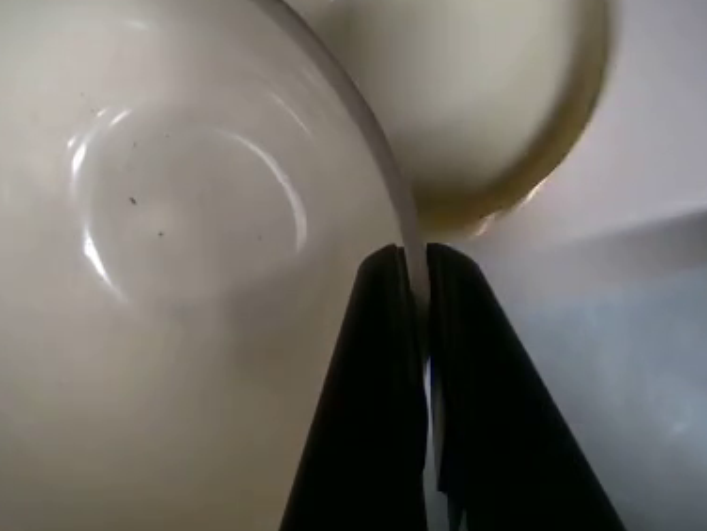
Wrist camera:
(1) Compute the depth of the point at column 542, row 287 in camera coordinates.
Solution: It's about 17.4 inches away.
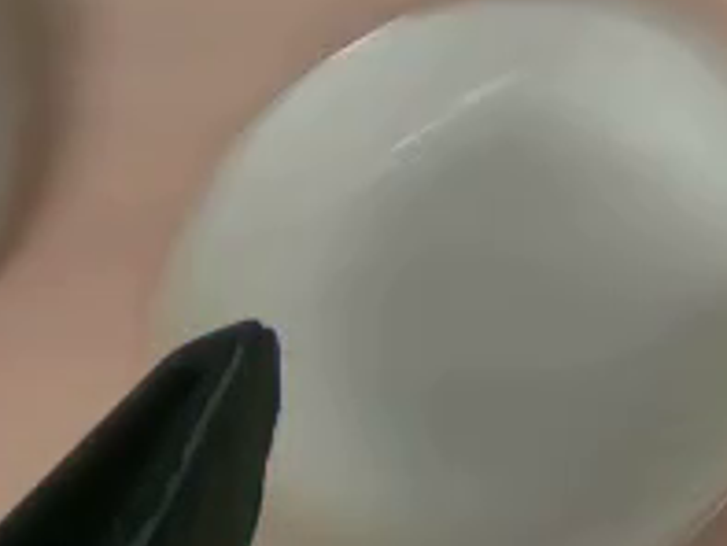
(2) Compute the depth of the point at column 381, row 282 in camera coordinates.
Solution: It's about 11.1 inches away.
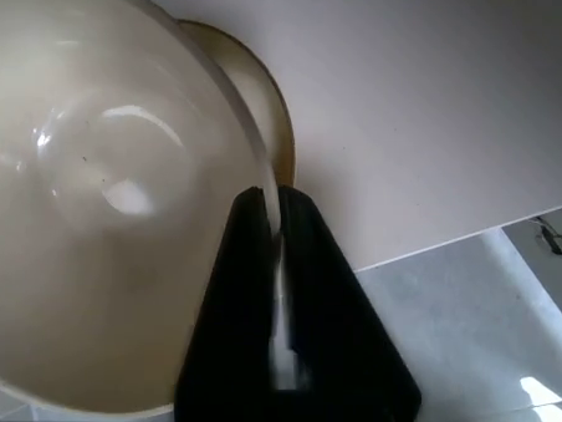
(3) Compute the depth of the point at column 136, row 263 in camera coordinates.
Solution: It's about 7.8 inches away.
